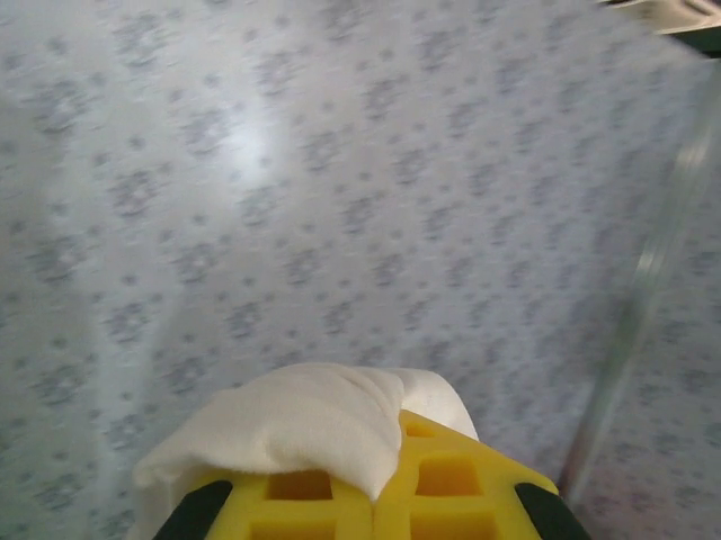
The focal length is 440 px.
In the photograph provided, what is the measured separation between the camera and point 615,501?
85.9cm

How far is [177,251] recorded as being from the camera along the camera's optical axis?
1.431 feet

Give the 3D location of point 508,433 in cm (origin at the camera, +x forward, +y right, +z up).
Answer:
(80.3, 26.0, -29.8)

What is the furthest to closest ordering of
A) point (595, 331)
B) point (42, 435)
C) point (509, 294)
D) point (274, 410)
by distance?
point (595, 331) → point (509, 294) → point (42, 435) → point (274, 410)

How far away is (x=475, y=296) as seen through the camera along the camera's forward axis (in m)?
0.645

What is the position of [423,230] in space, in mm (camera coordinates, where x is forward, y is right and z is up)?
(562, 72, 52)

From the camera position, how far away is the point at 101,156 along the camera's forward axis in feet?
1.252

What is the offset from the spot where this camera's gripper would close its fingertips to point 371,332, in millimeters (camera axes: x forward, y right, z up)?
(486, 6, -46)

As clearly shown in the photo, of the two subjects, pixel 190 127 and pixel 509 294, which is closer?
pixel 190 127

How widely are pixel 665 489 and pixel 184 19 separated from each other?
3.298ft

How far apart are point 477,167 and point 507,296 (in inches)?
8.55

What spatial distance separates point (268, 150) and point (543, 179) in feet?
1.297

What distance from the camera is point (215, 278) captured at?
463mm

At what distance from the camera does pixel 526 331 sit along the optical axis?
0.724 metres

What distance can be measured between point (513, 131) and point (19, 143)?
20.72 inches

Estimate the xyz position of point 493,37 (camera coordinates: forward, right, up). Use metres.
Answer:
(0.514, 0.150, 0.274)

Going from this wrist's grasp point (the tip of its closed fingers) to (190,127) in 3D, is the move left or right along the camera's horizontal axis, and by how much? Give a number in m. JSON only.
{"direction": "left", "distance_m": 0.162}

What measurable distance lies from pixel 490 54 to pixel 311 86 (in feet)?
0.751

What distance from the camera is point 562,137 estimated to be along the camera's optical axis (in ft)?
2.020

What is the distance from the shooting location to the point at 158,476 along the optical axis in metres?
0.068

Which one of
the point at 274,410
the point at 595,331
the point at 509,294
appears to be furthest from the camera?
the point at 595,331

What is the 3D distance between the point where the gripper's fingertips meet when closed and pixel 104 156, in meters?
0.393

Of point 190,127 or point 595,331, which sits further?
point 595,331

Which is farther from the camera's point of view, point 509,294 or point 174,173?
point 509,294

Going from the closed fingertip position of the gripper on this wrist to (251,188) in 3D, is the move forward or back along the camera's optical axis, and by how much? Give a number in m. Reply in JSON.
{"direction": "forward", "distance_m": 0.355}

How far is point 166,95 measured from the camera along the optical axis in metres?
0.387

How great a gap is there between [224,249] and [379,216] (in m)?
0.181
